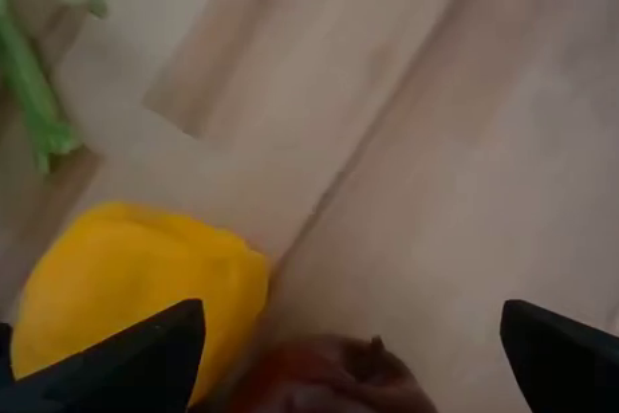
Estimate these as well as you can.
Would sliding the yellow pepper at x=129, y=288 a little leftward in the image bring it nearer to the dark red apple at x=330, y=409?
no
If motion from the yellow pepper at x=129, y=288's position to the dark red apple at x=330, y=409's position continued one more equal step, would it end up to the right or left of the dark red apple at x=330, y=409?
right
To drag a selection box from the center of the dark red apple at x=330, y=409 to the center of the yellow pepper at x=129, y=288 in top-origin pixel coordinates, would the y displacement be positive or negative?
negative
